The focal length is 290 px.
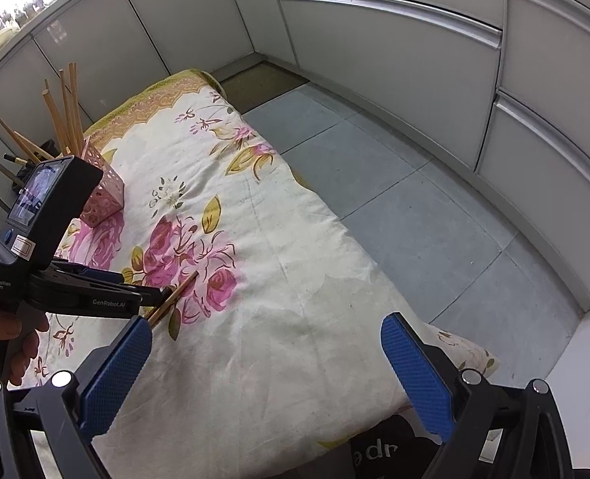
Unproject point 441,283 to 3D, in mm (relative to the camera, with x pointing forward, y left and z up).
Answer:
(516, -297, -87)

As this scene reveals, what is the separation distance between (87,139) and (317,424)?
43.6cm

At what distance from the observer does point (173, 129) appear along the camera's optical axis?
0.436 metres

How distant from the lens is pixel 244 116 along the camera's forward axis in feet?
3.206

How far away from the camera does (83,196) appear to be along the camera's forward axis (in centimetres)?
14.7

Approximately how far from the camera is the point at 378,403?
0.171 metres

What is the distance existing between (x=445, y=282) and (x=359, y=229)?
0.222 metres

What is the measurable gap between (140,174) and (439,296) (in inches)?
22.71

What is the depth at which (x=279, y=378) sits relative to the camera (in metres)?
0.195

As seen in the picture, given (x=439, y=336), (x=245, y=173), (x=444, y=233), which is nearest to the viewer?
(x=439, y=336)

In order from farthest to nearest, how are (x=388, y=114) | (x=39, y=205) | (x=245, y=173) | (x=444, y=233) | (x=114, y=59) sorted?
(x=114, y=59) → (x=388, y=114) → (x=444, y=233) → (x=245, y=173) → (x=39, y=205)

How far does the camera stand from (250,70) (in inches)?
47.09

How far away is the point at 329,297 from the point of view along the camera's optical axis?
221 mm

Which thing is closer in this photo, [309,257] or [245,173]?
[309,257]

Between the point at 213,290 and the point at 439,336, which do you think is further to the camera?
the point at 213,290

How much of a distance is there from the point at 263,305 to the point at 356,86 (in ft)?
2.410

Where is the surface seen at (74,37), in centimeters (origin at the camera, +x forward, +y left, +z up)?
(63.8, 82.6, 79.6)

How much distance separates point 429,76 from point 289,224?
18.80 inches

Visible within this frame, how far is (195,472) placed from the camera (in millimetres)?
160

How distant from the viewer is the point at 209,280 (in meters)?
0.258

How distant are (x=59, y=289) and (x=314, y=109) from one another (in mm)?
933

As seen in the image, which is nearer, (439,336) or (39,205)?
(39,205)

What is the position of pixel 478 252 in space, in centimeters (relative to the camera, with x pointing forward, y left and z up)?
(52.8, -39.9, -2.7)
